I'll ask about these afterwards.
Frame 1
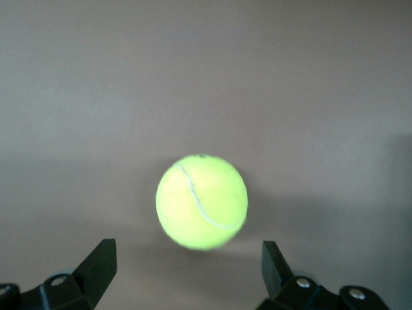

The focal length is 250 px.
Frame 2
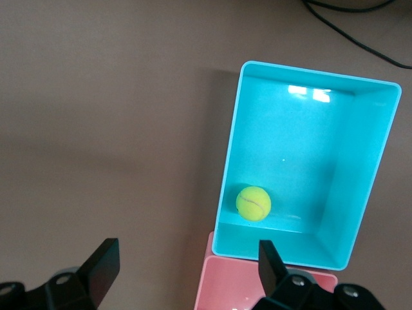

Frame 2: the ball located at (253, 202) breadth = 6.5cm.
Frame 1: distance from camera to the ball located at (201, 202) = 17.1cm.
